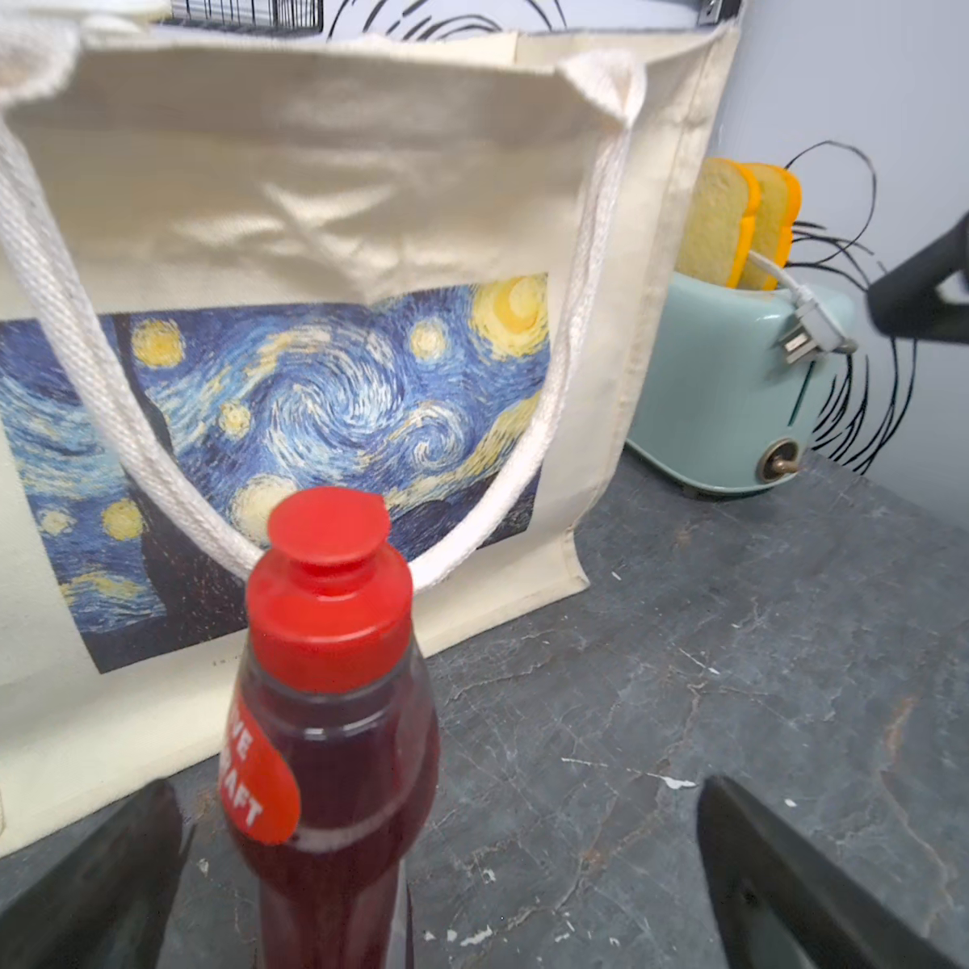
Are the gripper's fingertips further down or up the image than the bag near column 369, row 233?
down
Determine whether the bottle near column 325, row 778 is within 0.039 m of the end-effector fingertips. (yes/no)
yes
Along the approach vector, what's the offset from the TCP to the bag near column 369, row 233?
0.155 m
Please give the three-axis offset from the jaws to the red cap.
0.017 m left / 0.036 m up / 0.008 m forward
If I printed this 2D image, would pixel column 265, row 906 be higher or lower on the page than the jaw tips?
lower
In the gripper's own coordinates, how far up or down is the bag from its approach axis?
0.077 m up
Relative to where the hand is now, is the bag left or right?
left
